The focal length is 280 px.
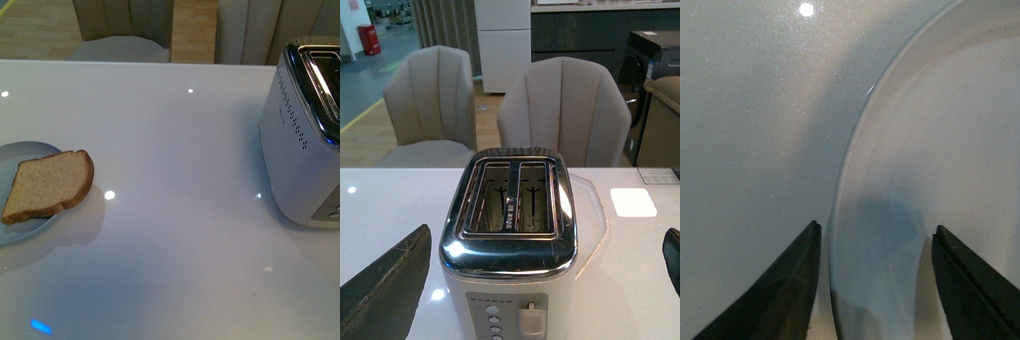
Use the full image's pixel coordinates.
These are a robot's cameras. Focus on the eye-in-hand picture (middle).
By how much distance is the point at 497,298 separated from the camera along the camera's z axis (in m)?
0.28

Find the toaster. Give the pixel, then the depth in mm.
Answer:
[509,241], 297 mm

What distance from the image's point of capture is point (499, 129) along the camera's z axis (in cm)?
103.5

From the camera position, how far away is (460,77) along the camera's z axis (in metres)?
1.30

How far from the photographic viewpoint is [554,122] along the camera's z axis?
1.13 m

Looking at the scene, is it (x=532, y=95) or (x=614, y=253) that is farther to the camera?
(x=532, y=95)

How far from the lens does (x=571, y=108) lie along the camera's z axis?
1095 millimetres

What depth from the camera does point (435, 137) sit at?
1513 mm

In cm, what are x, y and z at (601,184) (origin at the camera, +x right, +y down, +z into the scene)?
(23.1, 3.7, 69.9)

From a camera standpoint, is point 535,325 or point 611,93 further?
point 611,93

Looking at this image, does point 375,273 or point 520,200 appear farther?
point 520,200

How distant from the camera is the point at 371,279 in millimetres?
73

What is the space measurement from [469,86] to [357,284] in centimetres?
129.6

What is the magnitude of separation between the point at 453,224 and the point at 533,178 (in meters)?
0.16

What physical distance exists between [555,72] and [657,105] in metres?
0.92

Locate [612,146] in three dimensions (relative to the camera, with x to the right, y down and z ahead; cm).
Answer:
(39.0, -9.0, 105.0)

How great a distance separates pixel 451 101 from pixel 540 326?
4.026 feet

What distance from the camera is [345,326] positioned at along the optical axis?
60 millimetres
